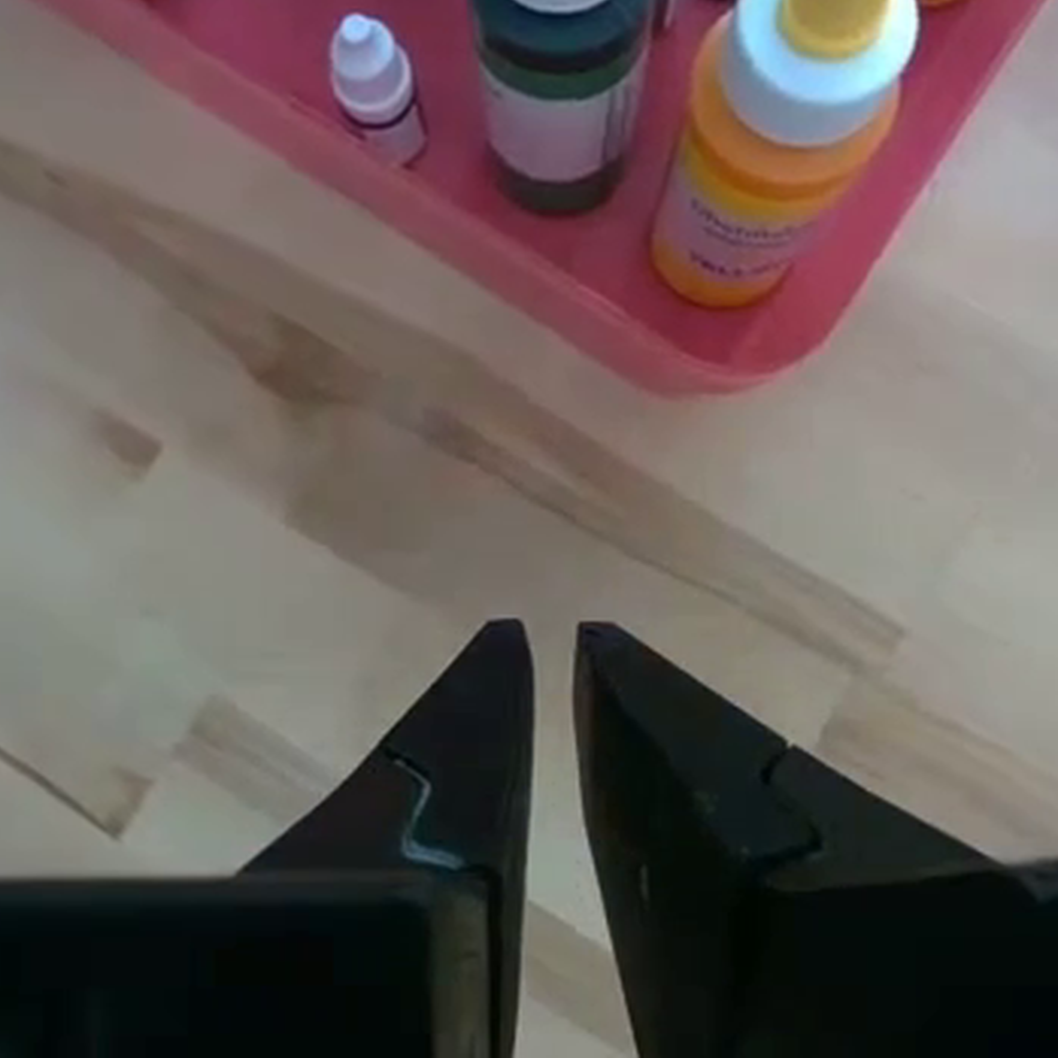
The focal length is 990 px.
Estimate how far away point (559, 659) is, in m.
0.237
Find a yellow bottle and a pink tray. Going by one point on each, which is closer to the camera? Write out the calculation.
Yellow bottle: pixel (804, 56), depth ≈ 14.5 cm
Pink tray: pixel (225, 31), depth ≈ 25.8 cm
Depths: 14.5 < 25.8
Closer: yellow bottle
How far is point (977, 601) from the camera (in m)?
0.231
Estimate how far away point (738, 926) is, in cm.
6.5
